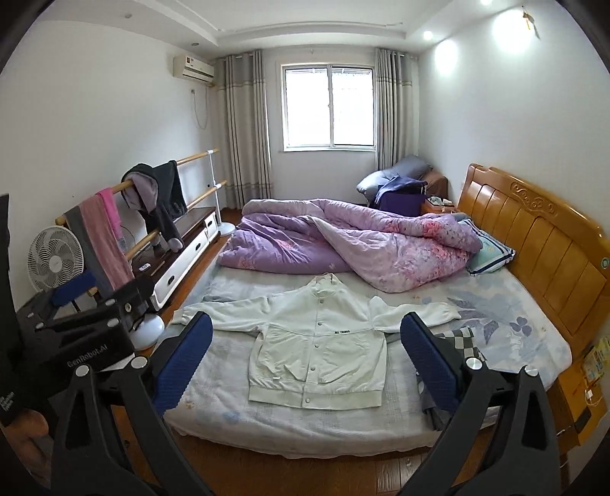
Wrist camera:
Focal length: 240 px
**Question:** Between pixel [145, 313] and pixel [424, 171], which is nearer the lens?
**Answer:** Pixel [145, 313]

**Question:** Please determine how far apart pixel [145, 313] and pixel [221, 279] are. Give it in feet. Roughly is fine.
**Answer:** 3 ft

**Question:** Tell me if pixel [113, 238] is nearer to the camera than 8 ft. (yes/no)
**Answer:** Yes

**Question:** Estimate the true distance between pixel [264, 352] and pixel [392, 104]. Give it in feet. Roughly is fine.
**Answer:** 11 ft

**Question:** Depth ordering question: pixel [264, 352] in front of pixel [221, 279] relative to the camera? (yes/no)
**Answer:** Yes

